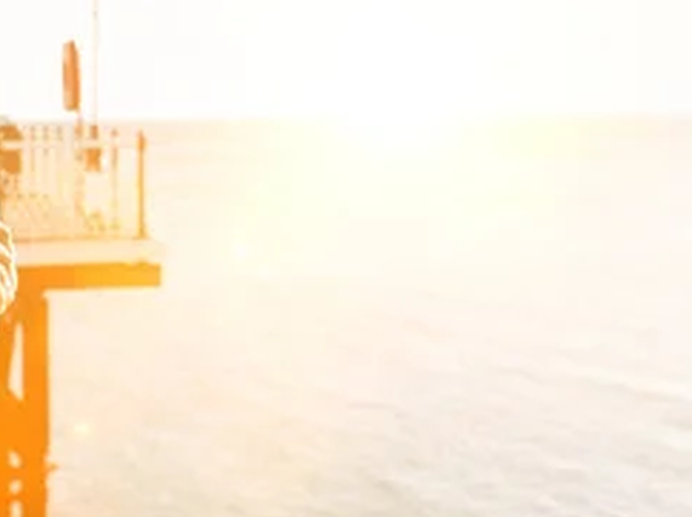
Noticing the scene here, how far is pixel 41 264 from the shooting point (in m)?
12.2

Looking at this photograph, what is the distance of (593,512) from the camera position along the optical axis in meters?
33.1

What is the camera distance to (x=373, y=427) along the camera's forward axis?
137ft

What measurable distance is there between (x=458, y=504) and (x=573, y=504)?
301cm

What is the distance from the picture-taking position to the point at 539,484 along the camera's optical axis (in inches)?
1400

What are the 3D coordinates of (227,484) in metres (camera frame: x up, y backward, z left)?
(-6.34, -34.87, 3.41)

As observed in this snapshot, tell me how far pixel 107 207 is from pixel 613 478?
84.6ft

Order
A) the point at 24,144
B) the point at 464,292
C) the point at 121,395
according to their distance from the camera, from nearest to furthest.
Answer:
the point at 24,144
the point at 121,395
the point at 464,292

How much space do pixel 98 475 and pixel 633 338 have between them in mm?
30947

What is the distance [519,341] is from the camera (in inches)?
2259

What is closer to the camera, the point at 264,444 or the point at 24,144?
the point at 24,144

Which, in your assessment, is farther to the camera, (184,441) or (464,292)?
(464,292)

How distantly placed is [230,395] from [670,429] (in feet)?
51.4

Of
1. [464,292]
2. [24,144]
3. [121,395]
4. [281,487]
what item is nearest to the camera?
[24,144]

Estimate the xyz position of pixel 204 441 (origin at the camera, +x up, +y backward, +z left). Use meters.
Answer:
(-5.87, -39.61, 4.62)

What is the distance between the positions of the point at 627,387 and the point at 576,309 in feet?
60.8

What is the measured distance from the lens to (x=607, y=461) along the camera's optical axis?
126 ft

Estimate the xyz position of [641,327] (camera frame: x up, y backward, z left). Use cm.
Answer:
(-317, -6188, -1419)

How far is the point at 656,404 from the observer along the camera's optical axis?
151 ft

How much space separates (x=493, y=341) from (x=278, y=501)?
25982 millimetres

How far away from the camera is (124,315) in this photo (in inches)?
2688

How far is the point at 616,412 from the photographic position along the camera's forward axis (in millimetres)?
44368

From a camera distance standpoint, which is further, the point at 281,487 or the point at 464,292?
the point at 464,292
